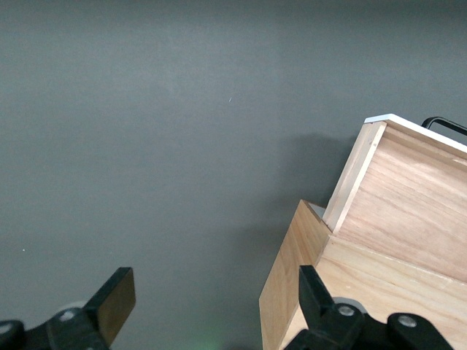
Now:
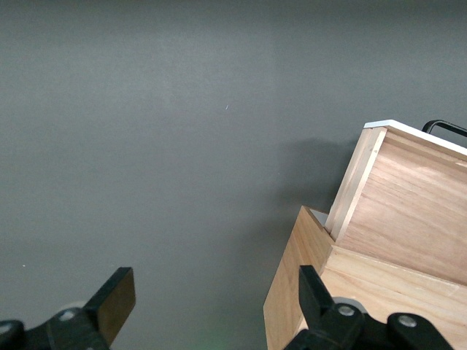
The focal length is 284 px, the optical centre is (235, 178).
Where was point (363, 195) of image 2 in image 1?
[360, 188]
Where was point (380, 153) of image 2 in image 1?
[379, 148]
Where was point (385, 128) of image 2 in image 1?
[385, 122]
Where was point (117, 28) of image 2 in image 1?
[124, 18]
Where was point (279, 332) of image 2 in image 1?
[274, 321]
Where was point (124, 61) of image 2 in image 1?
[130, 50]
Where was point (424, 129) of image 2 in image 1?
[423, 125]
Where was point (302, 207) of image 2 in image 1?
[301, 201]
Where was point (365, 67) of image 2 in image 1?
[367, 64]
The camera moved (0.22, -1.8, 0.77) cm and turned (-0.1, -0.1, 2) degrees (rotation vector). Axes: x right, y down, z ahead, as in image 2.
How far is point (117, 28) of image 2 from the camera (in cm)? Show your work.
Match in image 1: (124, 18)
Lens distortion: small
With the camera's turn undone = (124, 18) rotated by (0.1, 0.1, -2) degrees = (119, 21)
Disparity in y = 21 − 28 = -7 px, too small to triangulate
Estimated depth ≈ 53.6 cm
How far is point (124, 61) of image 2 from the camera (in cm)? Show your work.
Match in image 1: (130, 50)
Lens distortion: small
With the camera's turn undone = (130, 50) rotated by (0.1, 0.1, -2) degrees = (126, 53)
Disparity in y = 53 − 61 = -8 px, too small to triangulate
Estimated depth ≈ 54.8 cm
